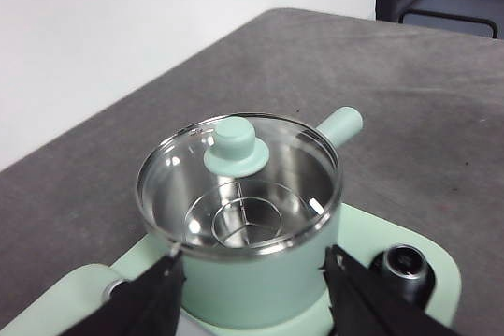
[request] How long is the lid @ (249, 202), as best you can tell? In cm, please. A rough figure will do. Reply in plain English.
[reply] 15 centimeters end to end.
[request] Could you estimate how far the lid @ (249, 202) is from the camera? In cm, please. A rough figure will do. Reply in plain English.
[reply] Close to 37 centimeters.
